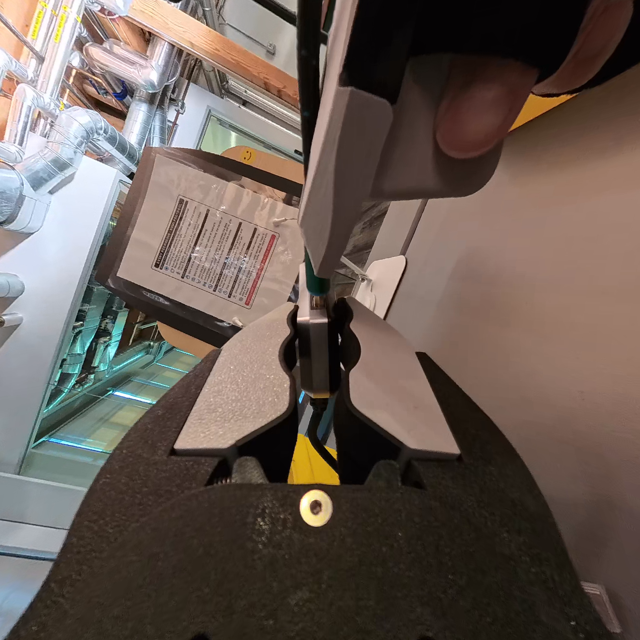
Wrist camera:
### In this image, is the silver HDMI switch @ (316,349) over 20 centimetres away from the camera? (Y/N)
N.

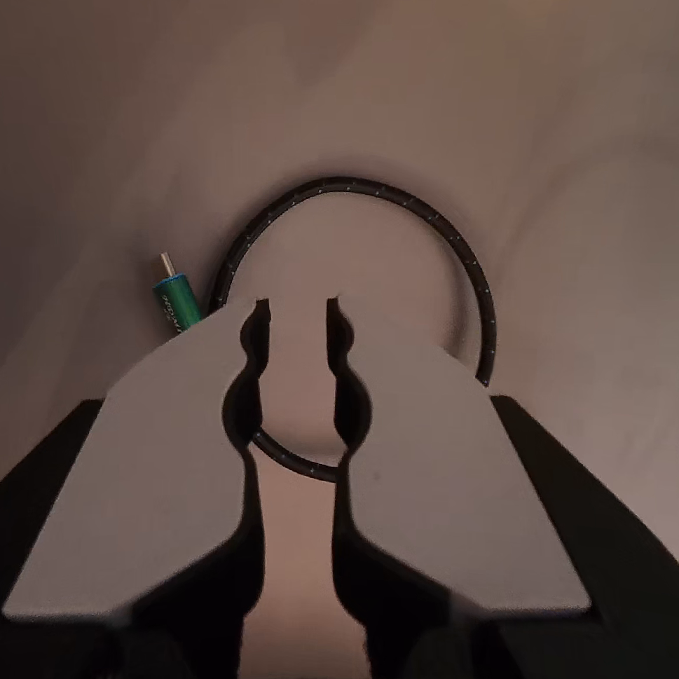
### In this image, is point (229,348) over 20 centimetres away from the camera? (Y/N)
N.

